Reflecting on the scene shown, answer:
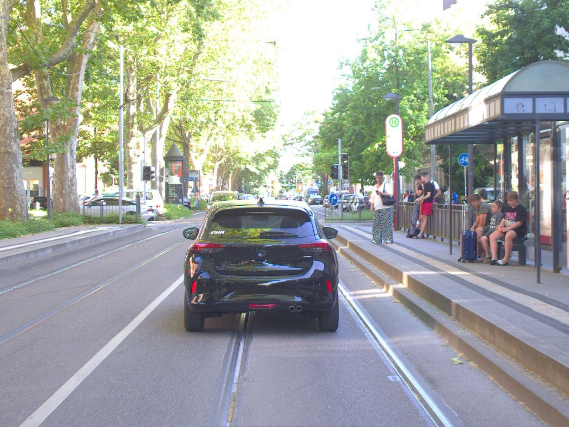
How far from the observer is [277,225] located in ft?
42.3

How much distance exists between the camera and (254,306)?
12.4 m

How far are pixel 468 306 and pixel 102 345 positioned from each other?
383cm

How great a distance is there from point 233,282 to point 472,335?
2510 millimetres

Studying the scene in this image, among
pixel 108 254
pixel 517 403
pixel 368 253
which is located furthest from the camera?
pixel 108 254

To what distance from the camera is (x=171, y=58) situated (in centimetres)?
7138

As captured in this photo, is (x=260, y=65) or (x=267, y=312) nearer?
(x=267, y=312)

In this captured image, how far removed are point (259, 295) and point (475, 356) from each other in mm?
2509

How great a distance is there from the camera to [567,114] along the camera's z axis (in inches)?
632

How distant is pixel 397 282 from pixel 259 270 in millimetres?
6425

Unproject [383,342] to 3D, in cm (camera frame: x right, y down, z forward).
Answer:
(103, 133, 1263)

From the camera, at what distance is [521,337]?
1017cm

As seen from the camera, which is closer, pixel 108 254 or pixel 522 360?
pixel 522 360

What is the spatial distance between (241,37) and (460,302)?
61.5 m

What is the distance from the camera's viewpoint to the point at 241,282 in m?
12.6

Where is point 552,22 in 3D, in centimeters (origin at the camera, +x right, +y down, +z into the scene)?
(912, -644, 4142)

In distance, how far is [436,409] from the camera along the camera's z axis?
892 cm

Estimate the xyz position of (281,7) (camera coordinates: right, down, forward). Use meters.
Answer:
(-0.15, -12.07, 71.98)

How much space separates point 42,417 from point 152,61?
224ft

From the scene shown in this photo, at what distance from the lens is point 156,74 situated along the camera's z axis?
247 ft

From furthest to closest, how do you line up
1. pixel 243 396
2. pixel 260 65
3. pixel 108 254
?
1. pixel 260 65
2. pixel 108 254
3. pixel 243 396

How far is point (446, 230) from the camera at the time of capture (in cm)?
3245

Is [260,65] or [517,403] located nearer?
[517,403]
